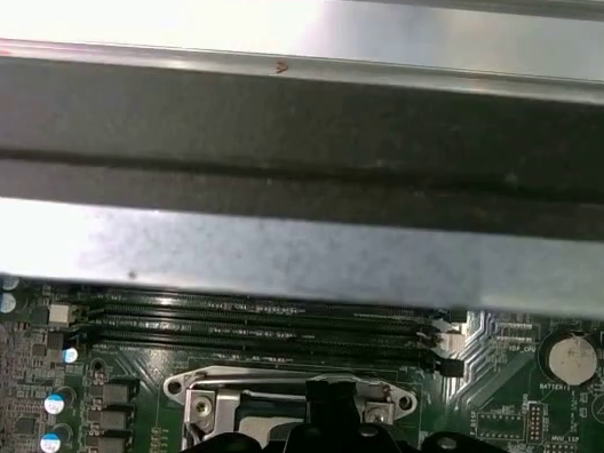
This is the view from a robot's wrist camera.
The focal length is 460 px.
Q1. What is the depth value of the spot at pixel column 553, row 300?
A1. approximately 40 millimeters

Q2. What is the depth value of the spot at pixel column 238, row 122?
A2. approximately 38 millimeters

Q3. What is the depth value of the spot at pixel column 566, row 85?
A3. approximately 220 millimeters

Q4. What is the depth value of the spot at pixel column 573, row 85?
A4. approximately 220 millimeters

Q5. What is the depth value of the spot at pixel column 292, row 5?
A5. approximately 217 millimeters

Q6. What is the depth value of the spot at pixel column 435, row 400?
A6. approximately 185 millimeters

